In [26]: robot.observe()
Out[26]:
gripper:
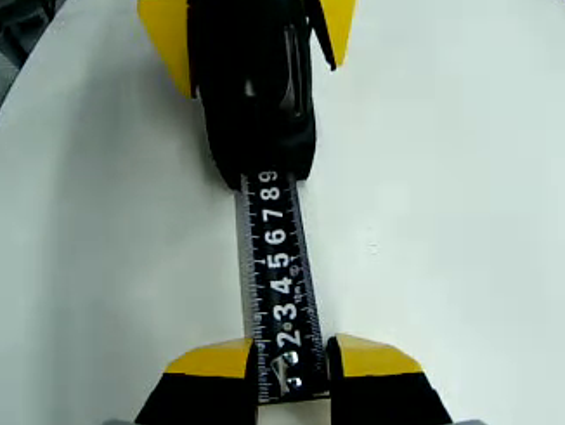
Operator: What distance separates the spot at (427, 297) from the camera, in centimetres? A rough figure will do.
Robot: 14 centimetres.
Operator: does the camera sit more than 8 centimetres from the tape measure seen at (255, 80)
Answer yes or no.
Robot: Yes.
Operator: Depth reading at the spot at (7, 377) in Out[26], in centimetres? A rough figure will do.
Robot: 12 centimetres.
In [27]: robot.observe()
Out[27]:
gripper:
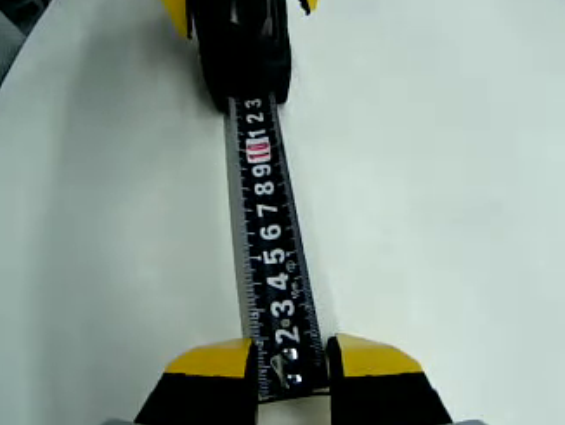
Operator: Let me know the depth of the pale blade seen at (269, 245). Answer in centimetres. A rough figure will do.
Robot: 14 centimetres.
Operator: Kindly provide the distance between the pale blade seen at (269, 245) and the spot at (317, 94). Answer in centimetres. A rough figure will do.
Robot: 9 centimetres.
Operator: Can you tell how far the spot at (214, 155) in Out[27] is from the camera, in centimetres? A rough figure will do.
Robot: 17 centimetres.
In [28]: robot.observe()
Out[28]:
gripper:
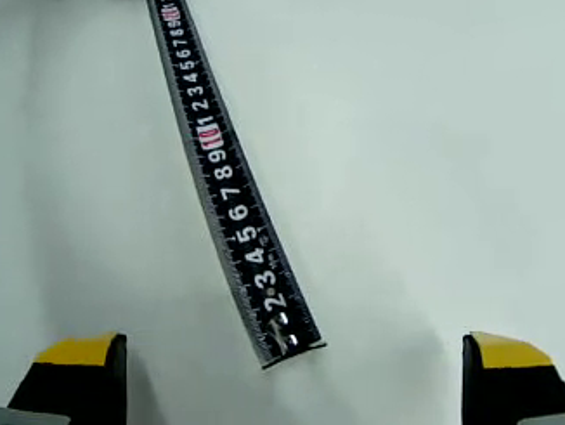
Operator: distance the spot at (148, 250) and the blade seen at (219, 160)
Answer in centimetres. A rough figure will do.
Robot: 5 centimetres.
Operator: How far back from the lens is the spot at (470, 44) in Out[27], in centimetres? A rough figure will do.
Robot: 21 centimetres.
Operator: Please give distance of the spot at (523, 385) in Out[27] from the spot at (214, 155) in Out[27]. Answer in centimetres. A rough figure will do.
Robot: 18 centimetres.
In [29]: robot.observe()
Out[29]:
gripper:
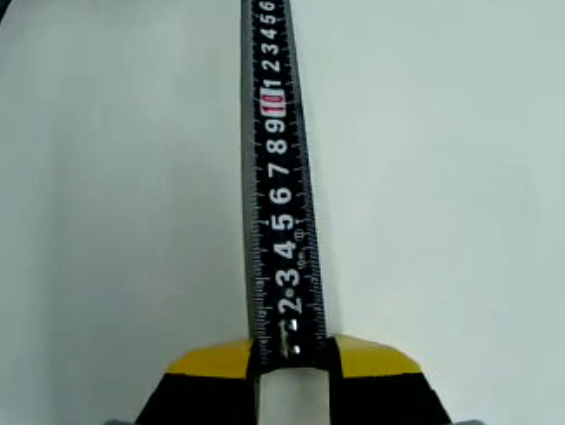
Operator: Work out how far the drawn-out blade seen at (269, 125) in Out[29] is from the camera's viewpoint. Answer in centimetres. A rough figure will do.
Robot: 14 centimetres.
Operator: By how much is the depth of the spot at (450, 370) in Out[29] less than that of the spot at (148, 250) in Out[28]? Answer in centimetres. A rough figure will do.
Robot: 4 centimetres.
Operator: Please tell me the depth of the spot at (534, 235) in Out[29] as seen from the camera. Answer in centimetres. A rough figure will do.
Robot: 14 centimetres.
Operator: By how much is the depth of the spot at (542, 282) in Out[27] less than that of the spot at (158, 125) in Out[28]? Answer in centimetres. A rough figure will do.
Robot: 5 centimetres.
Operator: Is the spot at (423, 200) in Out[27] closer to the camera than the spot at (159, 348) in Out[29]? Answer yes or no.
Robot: No.
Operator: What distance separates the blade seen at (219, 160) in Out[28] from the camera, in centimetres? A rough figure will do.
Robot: 16 centimetres.
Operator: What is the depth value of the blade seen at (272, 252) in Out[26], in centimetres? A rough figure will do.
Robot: 14 centimetres.
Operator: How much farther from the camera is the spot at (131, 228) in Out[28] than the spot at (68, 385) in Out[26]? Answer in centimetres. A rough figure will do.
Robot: 4 centimetres.
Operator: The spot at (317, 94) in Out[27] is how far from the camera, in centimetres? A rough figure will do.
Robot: 19 centimetres.
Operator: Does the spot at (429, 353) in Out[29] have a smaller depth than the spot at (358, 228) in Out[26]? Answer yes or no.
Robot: Yes.
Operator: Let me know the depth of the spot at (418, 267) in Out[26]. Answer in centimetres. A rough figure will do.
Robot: 14 centimetres.
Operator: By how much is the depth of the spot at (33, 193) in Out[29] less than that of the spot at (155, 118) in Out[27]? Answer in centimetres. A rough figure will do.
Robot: 4 centimetres.
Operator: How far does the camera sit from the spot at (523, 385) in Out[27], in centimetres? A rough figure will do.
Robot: 11 centimetres.
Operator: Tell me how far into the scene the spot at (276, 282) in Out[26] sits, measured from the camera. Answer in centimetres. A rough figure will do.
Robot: 13 centimetres.
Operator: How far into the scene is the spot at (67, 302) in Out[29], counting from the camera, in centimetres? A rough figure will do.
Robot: 14 centimetres.
